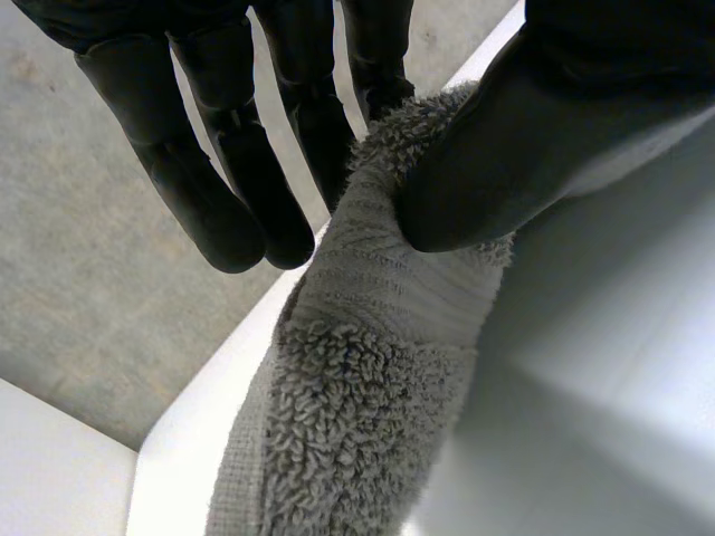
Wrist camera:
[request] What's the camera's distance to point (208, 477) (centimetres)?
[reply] 39.3
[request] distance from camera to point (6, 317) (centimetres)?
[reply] 54.6
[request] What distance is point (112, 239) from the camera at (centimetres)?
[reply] 58.1
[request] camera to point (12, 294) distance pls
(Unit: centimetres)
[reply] 54.5
